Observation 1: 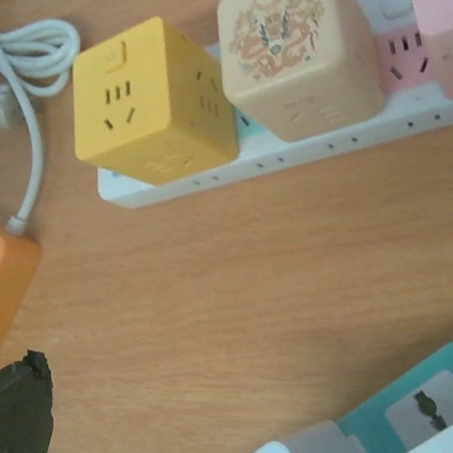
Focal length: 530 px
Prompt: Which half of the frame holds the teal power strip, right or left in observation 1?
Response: right

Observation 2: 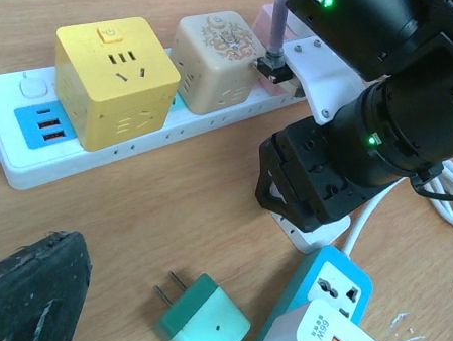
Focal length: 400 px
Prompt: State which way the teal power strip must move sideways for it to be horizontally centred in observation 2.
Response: left

